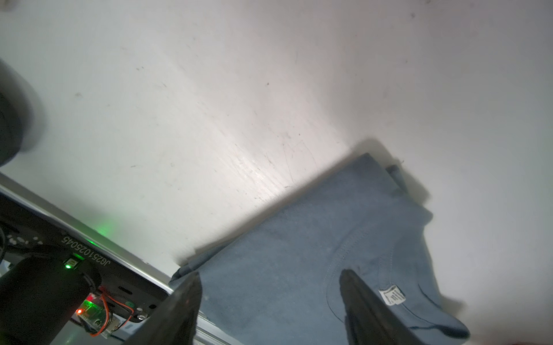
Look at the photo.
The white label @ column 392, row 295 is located 6.3 inches from the end effector's fingertips.
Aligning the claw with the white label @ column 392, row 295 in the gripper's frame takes 4.5 inches right and 3.8 inches down.
